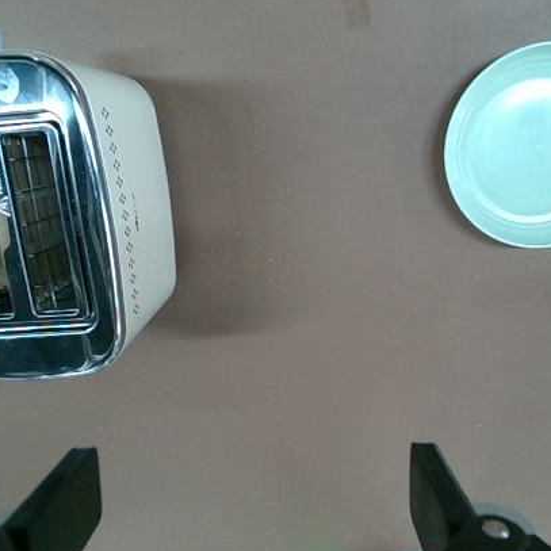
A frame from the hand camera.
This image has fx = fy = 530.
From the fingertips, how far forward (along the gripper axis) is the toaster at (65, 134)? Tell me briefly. 21.8 centimetres forward.
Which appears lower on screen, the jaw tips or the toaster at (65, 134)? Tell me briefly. The jaw tips are lower in the frame.
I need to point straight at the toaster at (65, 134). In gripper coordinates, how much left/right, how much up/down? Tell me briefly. It's 15.0 centimetres left and 13.2 centimetres up.
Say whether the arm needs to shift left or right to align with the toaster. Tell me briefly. Left, that's it.
